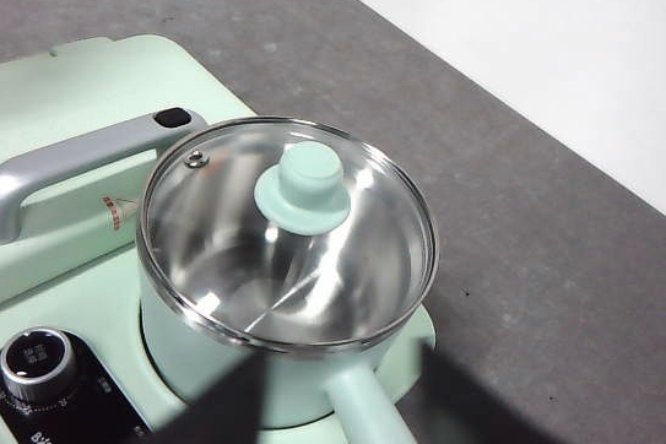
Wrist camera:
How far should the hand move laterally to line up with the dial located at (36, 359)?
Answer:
Left by 15.5 centimetres
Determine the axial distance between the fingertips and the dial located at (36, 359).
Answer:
13.4 centimetres
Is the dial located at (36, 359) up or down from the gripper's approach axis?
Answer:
Down
